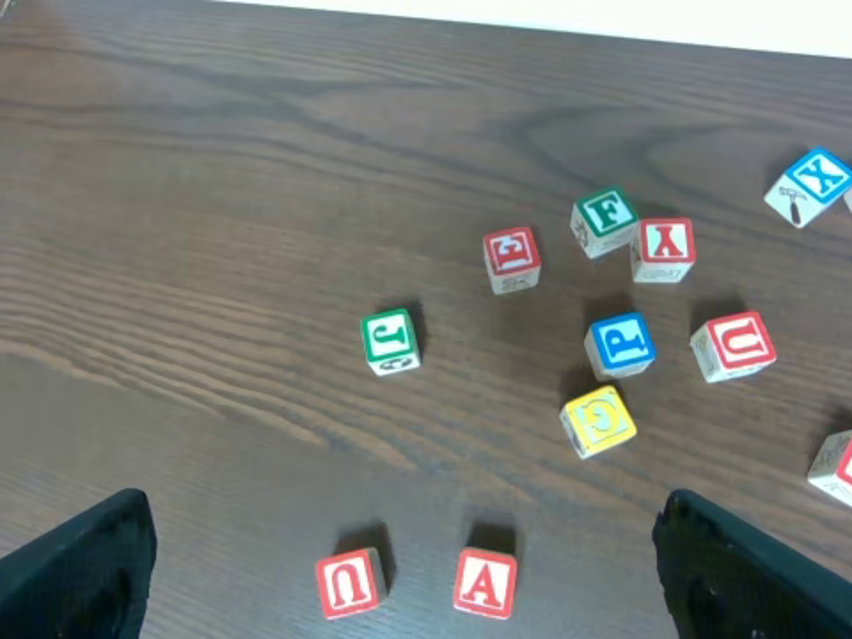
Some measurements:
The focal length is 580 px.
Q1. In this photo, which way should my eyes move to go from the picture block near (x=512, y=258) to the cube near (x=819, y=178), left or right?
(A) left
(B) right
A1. B

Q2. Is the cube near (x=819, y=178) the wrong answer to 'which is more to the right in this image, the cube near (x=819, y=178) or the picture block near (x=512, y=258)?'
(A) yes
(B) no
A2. B

